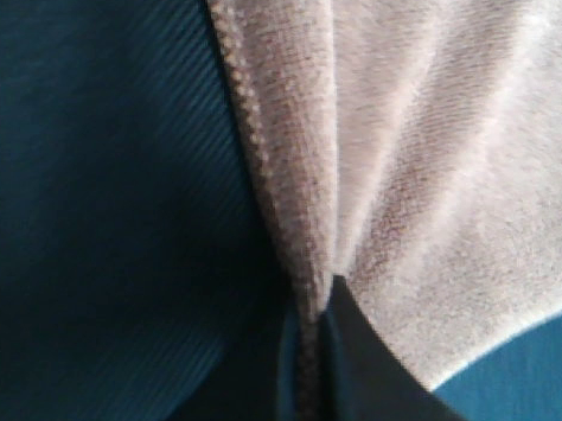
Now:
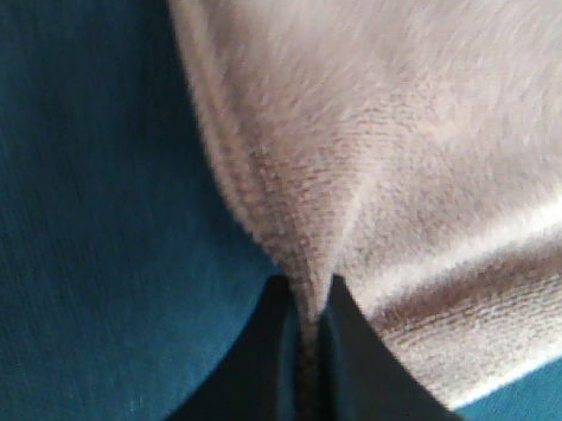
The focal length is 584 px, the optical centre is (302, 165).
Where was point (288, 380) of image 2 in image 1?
on the gripper
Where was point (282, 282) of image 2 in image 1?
on the gripper
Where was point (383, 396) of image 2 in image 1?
on the gripper
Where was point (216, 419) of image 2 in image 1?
on the gripper
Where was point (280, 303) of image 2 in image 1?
on the gripper
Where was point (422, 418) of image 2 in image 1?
on the gripper
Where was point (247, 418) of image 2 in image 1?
on the gripper
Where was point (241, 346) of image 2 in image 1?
on the gripper
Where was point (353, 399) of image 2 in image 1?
on the gripper
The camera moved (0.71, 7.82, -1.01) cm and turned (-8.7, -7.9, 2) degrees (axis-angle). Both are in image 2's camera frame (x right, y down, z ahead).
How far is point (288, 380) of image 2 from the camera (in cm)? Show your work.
In image 1: it moves with the camera, so can't triangulate
Estimated depth: about 8.4 cm
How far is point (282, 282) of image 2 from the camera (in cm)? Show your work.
In image 1: it moves with the camera, so can't triangulate
Estimated depth: about 11.1 cm
